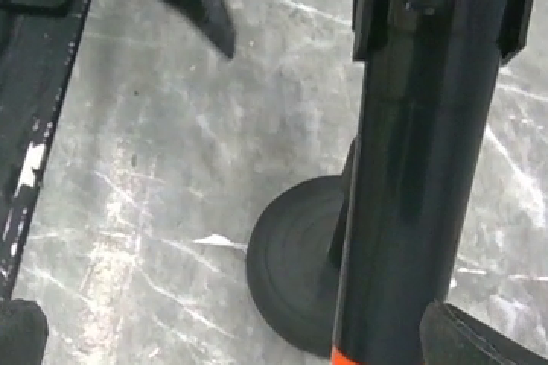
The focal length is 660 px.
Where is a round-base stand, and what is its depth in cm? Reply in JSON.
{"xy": [291, 274], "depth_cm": 37.9}
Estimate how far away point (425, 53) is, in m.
0.166
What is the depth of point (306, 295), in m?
0.373
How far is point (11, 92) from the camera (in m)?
0.438
